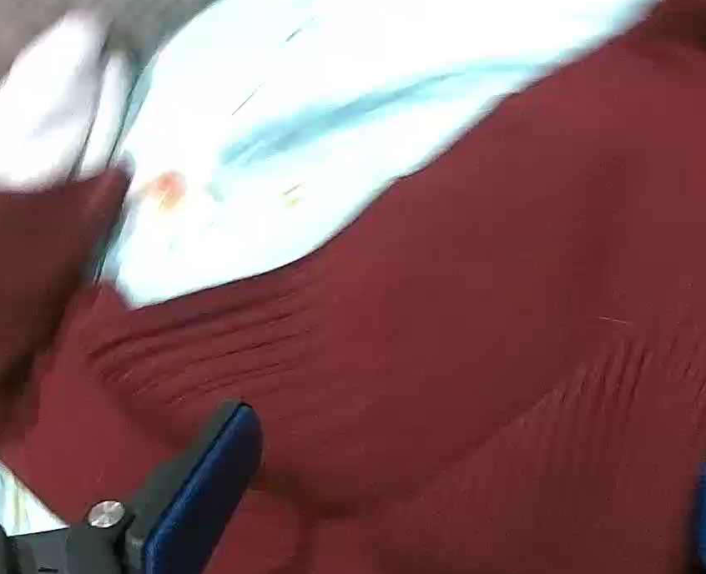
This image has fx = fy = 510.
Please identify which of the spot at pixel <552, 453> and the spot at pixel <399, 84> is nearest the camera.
Looks like the spot at pixel <552, 453>.

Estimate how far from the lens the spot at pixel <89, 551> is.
The depth is 6.8cm.

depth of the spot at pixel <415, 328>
15.5cm or so.

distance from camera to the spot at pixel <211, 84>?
Roughly 32.1cm.

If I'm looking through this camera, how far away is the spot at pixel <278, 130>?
That's 26.6cm.

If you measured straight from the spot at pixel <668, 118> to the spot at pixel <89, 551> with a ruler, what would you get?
roughly 19.7cm

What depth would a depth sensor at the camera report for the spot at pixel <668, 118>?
It's roughly 14.5cm from the lens.

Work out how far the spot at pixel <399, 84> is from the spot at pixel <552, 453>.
18.8cm

